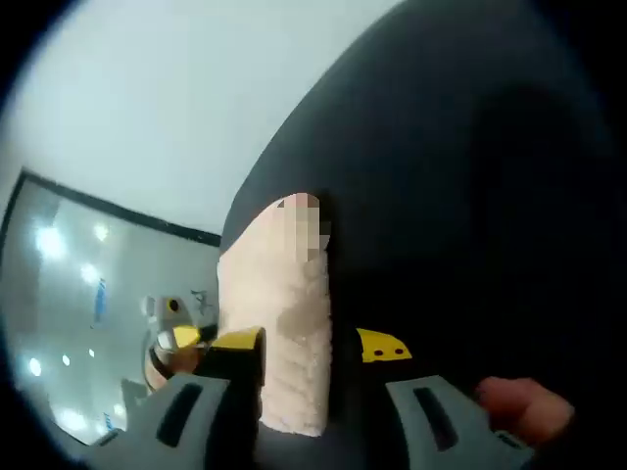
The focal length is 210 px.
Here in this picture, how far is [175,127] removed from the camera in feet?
1.291

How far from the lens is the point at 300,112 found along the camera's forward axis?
33.2 centimetres

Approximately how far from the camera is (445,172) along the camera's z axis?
8.9 centimetres

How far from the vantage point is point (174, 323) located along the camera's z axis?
10.69 inches

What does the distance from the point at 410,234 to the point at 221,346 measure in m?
0.112

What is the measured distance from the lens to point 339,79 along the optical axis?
23.1cm

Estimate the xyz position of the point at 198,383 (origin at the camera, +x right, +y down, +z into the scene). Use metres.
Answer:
(-0.041, 0.053, 0.051)

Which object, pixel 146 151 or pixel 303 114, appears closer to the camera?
pixel 303 114

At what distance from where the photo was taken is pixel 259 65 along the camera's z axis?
0.293m

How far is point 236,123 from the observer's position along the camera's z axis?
0.420 m

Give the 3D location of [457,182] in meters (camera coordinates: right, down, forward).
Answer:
(0.071, -0.026, 0.082)

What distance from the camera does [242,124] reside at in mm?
425

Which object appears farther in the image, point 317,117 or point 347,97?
point 317,117

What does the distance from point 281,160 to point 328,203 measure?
0.194 m

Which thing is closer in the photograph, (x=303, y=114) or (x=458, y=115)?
(x=458, y=115)

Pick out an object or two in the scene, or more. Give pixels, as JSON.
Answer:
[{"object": "towel", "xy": [284, 323]}]

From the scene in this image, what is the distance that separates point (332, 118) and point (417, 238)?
7.08 inches

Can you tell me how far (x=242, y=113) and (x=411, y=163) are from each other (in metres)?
0.431
